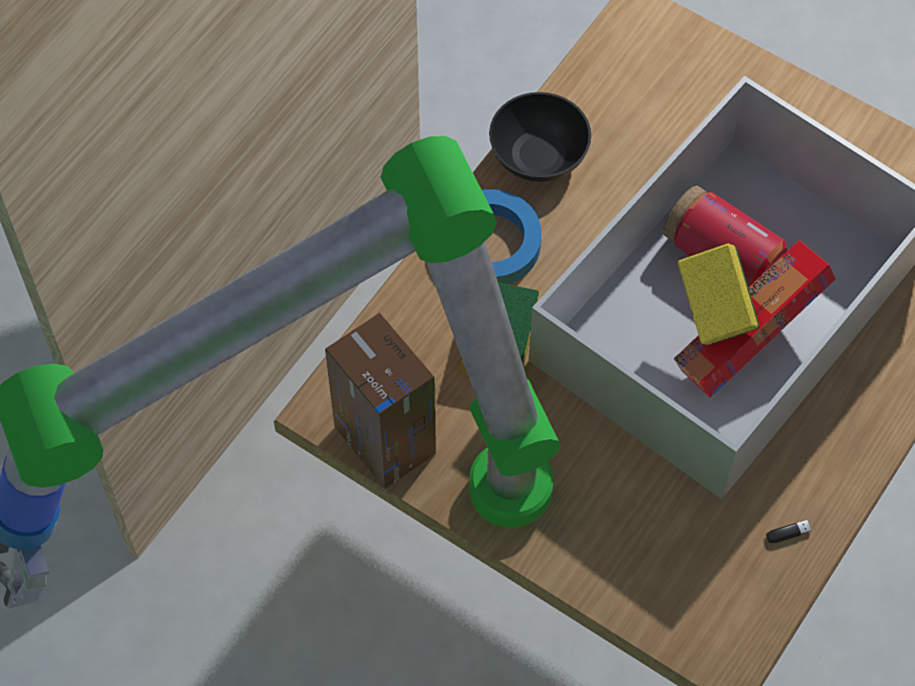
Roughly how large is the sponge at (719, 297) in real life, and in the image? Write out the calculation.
Actual size ≈ 9.5 cm
Edge pixels: (706, 252), (731, 338)
Size in pixels = sqrt((731 - 706)^2 + (338 - 252)^2) = 90 px
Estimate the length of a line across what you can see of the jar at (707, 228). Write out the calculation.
Actual size ≈ 12.5 cm
Edge pixels: (674, 206), (767, 268)
Size in pixels = sqrt((767 - 674)^2 + (268 - 206)^2) = 112 px
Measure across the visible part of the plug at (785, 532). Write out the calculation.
Actual size ≈ 4.6 cm
Edge pixels: (767, 538), (809, 525)
Size in pixels = sqrt((809 - 767)^2 + (538 - 525)^2) = 44 px
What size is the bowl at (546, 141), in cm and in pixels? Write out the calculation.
Actual size ≈ 11.0 cm
Edge pixels: (506, 101), (573, 169)
Size in pixels = sqrt((573 - 506)^2 + (169 - 101)^2) = 95 px
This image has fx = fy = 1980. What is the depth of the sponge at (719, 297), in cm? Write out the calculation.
Distance from the camera = focal length * actual size / size in pixels = 1980 * 9.5 / 90 = 209.0 cm
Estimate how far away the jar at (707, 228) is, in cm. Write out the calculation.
Distance from the camera = focal length * actual size / size in pixels = 1980 * 12.5 / 112 = 221.0 cm
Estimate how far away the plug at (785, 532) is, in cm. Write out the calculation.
Distance from the camera = focal length * actual size / size in pixels = 1980 * 4.6 / 44 = 207.0 cm
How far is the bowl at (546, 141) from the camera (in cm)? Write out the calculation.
Distance from the camera = focal length * actual size / size in pixels = 1980 * 11.0 / 95 = 229.3 cm
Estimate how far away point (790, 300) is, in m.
2.098
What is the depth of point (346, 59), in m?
2.658
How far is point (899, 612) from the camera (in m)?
2.918
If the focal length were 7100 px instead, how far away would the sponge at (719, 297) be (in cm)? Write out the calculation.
Distance from the camera = focal length * actual size / size in pixels = 7100 * 9.5 / 90 = 749.4 cm
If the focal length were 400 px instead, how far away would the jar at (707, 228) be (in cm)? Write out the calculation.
Distance from the camera = focal length * actual size / size in pixels = 400 * 12.5 / 112 = 44.6 cm
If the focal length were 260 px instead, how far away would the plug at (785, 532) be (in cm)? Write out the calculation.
Distance from the camera = focal length * actual size / size in pixels = 260 * 4.6 / 44 = 27.2 cm
